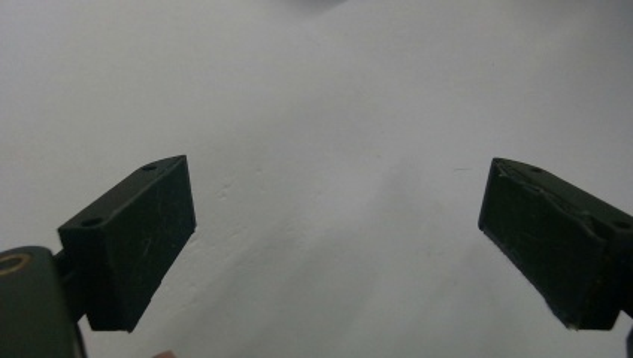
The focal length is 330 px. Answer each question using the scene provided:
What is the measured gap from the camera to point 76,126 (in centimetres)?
16.3

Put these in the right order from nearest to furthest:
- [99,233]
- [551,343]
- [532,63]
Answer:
1. [99,233]
2. [551,343]
3. [532,63]

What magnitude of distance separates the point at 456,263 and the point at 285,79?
12.5 centimetres

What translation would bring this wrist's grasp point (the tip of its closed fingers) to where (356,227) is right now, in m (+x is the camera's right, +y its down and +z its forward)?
(0.007, 0.019, 0.026)

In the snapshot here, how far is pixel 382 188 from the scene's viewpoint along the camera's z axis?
0.482 feet

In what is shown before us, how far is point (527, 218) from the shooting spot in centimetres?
7.7

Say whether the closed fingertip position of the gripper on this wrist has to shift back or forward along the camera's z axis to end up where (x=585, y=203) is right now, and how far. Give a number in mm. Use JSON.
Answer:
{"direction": "back", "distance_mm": 44}

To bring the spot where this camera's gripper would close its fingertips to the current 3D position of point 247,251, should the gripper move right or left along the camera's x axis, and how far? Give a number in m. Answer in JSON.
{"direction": "left", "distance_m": 0.038}

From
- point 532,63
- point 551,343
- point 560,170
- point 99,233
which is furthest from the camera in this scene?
point 532,63

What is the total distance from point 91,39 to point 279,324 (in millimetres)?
200

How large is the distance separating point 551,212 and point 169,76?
184 millimetres

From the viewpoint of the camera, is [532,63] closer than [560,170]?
No

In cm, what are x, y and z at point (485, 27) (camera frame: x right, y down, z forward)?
(10.6, -9.5, 20.1)

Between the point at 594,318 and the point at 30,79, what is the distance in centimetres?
25.6

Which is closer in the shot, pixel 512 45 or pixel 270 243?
pixel 270 243

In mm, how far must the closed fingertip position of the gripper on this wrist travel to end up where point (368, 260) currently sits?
38

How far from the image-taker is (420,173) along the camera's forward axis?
151 mm

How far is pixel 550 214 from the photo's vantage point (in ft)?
0.231

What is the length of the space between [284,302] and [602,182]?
0.154 m

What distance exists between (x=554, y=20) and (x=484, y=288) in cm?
18.6

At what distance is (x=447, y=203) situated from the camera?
0.143m

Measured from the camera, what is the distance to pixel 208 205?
0.469ft

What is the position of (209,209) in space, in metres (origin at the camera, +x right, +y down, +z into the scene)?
(-0.047, 0.013, 0.142)

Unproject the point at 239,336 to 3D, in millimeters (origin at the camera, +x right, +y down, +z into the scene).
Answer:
(-28, 57, 118)

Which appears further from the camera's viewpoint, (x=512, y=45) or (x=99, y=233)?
(x=512, y=45)

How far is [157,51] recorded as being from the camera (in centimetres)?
19.0

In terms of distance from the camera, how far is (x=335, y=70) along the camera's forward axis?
0.182 m
